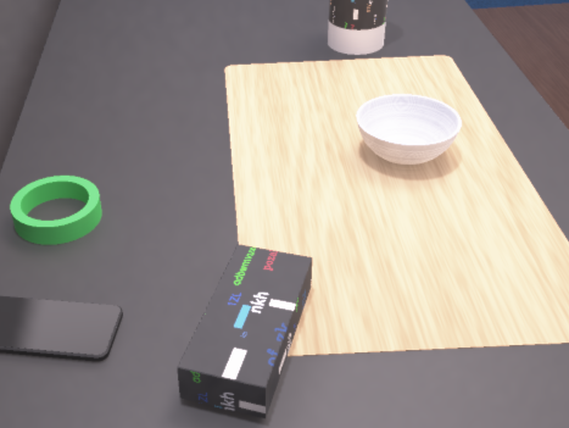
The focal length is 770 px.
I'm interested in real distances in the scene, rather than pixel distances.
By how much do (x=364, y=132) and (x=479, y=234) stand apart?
0.181m

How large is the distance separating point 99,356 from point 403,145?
1.385 ft

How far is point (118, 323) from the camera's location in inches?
28.20

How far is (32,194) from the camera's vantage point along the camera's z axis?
33.88 inches

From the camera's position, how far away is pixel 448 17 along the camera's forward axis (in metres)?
1.314

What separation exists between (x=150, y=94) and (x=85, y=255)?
36.1 cm

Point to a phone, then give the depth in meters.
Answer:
(43, 328), 0.705 meters

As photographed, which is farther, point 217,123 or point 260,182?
point 217,123

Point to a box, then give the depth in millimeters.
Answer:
(246, 331), 665 millimeters

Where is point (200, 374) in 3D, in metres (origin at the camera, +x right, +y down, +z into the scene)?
(-0.068, 0.131, 0.628)

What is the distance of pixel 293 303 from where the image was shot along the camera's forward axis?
694 millimetres

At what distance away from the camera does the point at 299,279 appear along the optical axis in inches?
28.30

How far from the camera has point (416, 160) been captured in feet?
3.008

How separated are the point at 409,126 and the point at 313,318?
1.181ft

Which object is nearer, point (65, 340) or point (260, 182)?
point (65, 340)

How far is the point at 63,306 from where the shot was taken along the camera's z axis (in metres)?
0.729

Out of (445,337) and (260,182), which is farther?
(260,182)

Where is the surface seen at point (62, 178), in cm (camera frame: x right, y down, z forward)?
(-25.6, -4.1, 87.6)

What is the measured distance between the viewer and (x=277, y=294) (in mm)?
702
